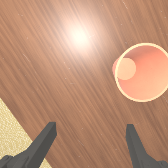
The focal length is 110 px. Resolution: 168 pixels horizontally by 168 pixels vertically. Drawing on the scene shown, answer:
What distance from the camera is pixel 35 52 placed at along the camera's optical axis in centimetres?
22.9

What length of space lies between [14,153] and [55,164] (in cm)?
106.2

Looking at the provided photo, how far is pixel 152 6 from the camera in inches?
7.12

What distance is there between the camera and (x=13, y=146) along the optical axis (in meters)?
1.082

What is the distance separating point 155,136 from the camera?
237 mm

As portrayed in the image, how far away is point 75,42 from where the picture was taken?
0.705 ft

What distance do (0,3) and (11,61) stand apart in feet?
0.348

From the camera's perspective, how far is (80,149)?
10.44 inches

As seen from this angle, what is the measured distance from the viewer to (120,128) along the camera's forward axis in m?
0.242

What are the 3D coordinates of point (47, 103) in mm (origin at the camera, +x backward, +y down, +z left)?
(-249, 42, 74)

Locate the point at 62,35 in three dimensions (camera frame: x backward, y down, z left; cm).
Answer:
(-21.5, -9.7, 3.9)

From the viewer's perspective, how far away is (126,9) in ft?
0.619

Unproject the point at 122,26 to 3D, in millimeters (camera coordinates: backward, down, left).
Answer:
(-196, -115, -79)

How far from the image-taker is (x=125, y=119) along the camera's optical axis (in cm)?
23.6
